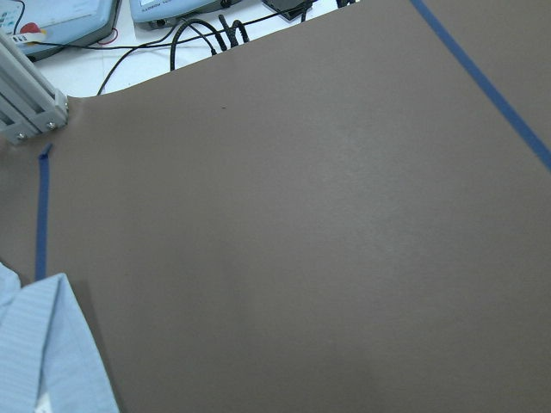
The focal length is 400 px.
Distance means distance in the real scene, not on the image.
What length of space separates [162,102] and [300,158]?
16.4 centimetres

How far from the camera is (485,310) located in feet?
0.805

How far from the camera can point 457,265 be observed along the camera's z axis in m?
0.262

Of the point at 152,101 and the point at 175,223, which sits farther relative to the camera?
the point at 152,101

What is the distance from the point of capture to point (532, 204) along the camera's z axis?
10.70 inches

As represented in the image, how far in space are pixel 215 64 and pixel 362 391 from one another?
0.331 meters

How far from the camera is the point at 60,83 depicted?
630 millimetres

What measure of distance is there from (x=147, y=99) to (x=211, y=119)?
8.2cm

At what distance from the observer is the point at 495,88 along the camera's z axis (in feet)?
1.071

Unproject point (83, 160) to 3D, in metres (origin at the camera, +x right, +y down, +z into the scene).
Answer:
(-0.185, -0.043, 0.383)

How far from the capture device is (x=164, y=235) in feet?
1.057

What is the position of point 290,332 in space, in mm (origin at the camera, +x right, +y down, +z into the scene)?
(9, 84, 263)

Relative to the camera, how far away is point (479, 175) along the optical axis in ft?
0.953

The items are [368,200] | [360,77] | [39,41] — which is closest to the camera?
[368,200]

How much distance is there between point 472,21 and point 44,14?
0.685 metres

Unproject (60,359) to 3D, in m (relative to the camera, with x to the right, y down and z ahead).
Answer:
(-0.156, 0.111, 0.287)

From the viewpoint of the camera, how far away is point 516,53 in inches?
13.37

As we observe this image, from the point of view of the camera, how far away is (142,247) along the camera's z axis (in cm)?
32.1

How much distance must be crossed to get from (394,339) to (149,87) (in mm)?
338

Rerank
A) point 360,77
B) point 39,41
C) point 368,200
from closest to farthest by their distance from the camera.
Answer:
point 368,200, point 360,77, point 39,41

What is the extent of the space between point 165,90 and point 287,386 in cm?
30.6

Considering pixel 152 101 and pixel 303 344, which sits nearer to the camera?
pixel 303 344

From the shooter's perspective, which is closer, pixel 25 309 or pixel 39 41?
pixel 25 309
